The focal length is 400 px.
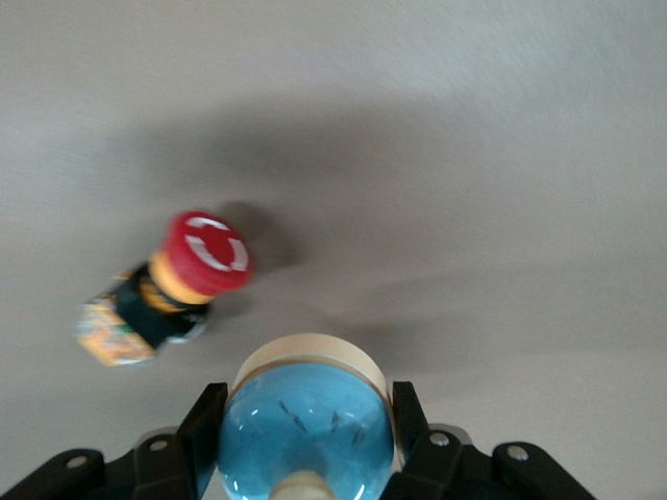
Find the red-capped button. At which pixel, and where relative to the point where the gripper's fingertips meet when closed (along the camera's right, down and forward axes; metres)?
(173, 285), offset (-0.055, -0.046, -0.002)

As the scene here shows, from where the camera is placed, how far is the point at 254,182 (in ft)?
0.578

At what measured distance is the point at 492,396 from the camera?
0.650 ft

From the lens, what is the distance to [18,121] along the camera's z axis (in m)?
0.179

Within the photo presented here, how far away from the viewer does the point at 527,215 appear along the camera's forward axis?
0.167 metres

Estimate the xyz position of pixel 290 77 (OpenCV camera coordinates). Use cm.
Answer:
(-1.8, -6.9, 16.0)

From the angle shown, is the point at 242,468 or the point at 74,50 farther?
the point at 74,50

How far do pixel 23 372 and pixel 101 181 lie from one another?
131 mm

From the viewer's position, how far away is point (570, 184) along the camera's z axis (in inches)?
6.35

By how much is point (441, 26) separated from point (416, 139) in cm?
4.1

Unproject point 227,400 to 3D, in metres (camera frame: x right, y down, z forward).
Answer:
(-0.037, 0.051, 0.138)

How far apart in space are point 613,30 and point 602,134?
1.41 inches

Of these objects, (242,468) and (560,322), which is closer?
(242,468)

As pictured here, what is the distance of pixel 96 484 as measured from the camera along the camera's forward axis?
101mm

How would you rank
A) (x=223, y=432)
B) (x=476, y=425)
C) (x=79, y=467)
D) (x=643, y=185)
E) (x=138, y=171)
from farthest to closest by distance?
1. (x=476, y=425)
2. (x=138, y=171)
3. (x=643, y=185)
4. (x=223, y=432)
5. (x=79, y=467)

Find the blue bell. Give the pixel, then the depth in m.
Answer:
(304,426), 0.114 m

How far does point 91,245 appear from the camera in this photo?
196 millimetres

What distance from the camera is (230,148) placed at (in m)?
0.172

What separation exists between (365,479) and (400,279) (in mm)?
88
